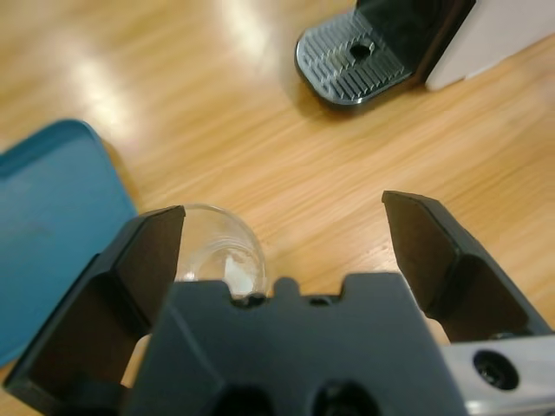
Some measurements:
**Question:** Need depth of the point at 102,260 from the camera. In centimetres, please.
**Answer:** 7.5 cm.

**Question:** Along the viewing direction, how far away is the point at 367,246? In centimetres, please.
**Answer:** 20.5 cm.

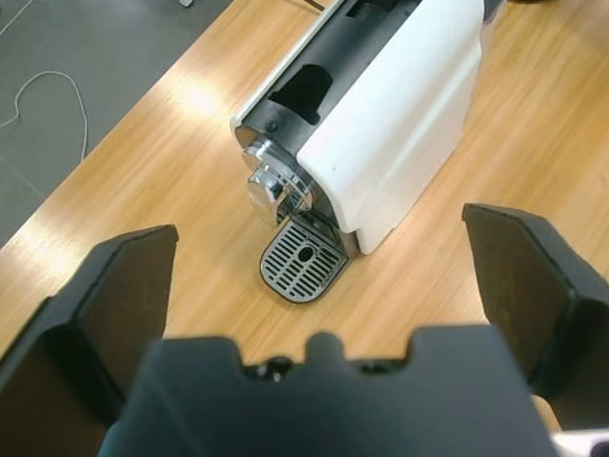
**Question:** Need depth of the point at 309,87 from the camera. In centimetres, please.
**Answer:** 25.9 cm.

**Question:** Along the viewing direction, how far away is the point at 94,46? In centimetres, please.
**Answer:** 183.1 cm.

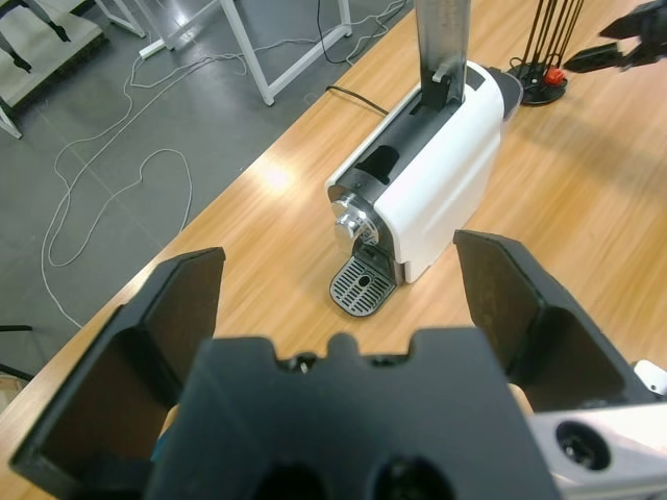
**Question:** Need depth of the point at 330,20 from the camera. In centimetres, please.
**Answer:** 207.1 cm.

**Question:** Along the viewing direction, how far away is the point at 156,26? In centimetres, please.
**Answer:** 233.8 cm.

